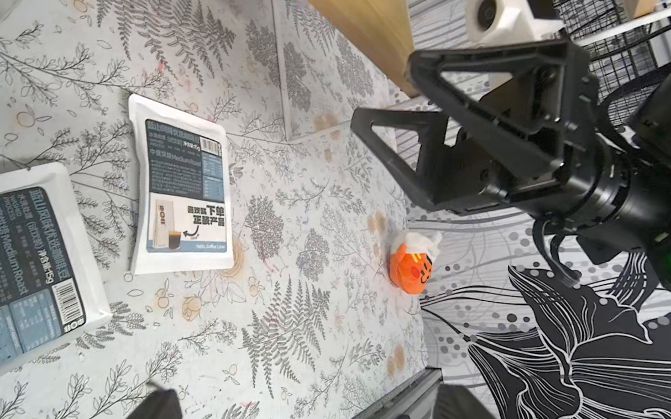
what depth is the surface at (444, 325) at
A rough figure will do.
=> 0.79m
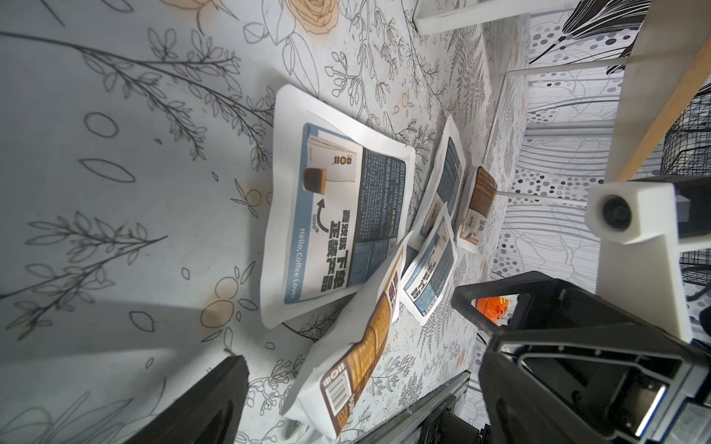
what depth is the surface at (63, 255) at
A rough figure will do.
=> 0.07m
